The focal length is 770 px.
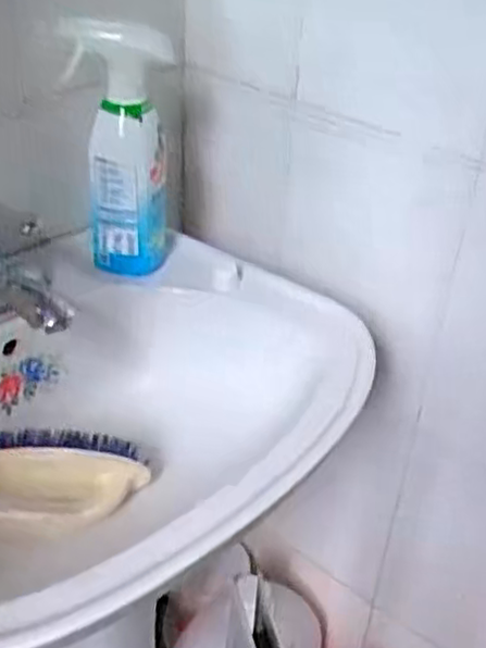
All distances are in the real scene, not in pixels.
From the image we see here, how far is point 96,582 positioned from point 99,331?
305 mm

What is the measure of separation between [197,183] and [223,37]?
0.600ft

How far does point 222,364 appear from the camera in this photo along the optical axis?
737 mm

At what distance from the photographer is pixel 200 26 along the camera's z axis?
0.795 m

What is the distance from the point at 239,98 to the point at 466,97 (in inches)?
9.84

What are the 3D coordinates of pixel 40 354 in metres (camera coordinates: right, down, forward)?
(-0.187, 0.029, 0.718)

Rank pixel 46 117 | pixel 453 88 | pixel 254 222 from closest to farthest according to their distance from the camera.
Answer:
pixel 453 88
pixel 46 117
pixel 254 222

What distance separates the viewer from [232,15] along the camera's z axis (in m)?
0.751

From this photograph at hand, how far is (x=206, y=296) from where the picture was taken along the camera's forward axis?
74.9 cm

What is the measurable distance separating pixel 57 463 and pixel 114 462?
0.154 feet

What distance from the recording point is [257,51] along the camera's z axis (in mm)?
750

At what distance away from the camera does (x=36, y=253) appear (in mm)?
745

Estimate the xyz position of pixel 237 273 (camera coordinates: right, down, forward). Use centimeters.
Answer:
(-0.5, -5.0, 76.5)

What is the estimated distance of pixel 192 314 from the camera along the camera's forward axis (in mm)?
742

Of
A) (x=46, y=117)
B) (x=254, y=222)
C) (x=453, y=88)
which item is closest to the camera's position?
(x=453, y=88)

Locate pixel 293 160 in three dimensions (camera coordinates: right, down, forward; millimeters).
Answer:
(51, -167, 790)

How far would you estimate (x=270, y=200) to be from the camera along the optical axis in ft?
2.744

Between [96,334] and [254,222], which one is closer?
[96,334]

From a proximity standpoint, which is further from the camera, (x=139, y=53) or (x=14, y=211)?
(x=14, y=211)

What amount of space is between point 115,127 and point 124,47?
68 millimetres

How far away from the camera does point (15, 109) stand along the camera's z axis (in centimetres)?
71.6

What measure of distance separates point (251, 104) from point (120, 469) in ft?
1.289

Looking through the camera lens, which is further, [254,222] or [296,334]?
[254,222]
